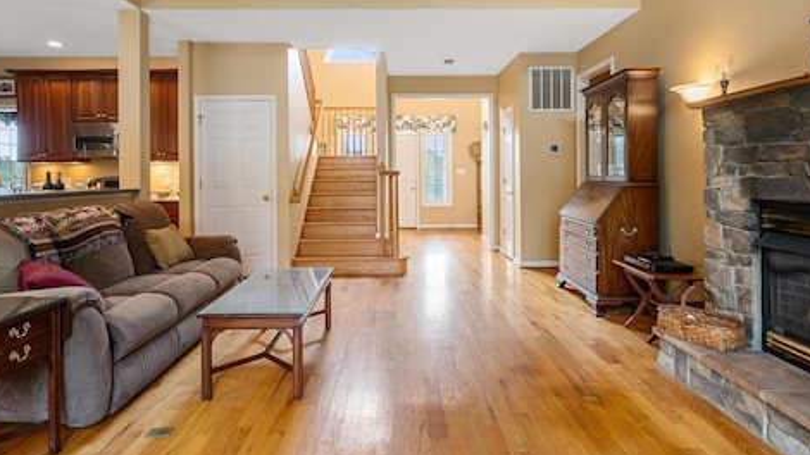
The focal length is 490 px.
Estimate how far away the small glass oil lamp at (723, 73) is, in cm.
319.1
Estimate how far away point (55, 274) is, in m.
2.62
